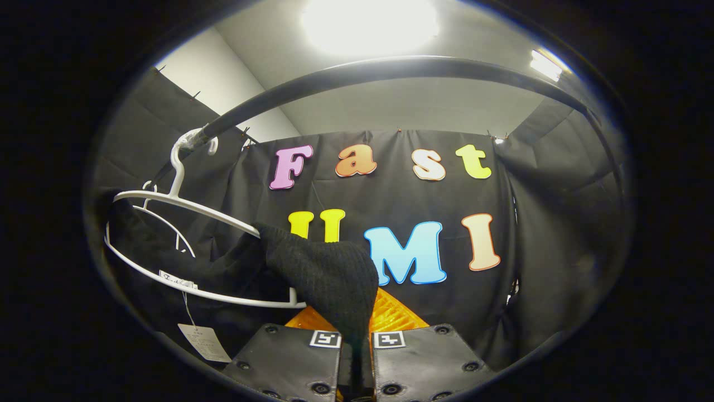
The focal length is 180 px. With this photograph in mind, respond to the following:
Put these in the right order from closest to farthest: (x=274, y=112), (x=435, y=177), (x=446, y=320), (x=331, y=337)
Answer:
(x=331, y=337)
(x=446, y=320)
(x=435, y=177)
(x=274, y=112)

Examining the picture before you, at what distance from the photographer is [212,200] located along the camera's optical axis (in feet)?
2.94

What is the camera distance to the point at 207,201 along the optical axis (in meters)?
0.85

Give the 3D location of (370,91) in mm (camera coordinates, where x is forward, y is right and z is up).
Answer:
(1854, 154, 1656)

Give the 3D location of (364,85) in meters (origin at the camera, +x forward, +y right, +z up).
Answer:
(1.764, 0.073, 1.693)

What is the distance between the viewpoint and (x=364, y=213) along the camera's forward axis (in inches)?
32.84

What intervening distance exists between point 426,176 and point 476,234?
414 mm

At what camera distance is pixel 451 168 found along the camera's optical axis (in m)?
0.87

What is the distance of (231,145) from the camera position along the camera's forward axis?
1.06 m

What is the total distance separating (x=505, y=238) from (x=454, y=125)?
2.33 metres

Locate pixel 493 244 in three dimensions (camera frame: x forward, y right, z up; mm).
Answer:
(630, 618, -203)

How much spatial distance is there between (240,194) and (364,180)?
0.81 m

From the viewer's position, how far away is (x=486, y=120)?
1865mm

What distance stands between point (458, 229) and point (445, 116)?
222.9 centimetres

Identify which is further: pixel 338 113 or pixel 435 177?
pixel 338 113

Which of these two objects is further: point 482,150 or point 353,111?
point 353,111

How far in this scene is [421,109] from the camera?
203.4 cm

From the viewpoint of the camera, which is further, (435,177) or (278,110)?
(278,110)

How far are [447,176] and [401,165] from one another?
0.26 m

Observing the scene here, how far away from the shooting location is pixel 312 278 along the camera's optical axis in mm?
102

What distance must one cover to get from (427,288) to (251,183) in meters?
1.21

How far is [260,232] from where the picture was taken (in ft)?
0.43

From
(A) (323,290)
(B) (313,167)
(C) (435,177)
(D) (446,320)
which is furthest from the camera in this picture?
(B) (313,167)
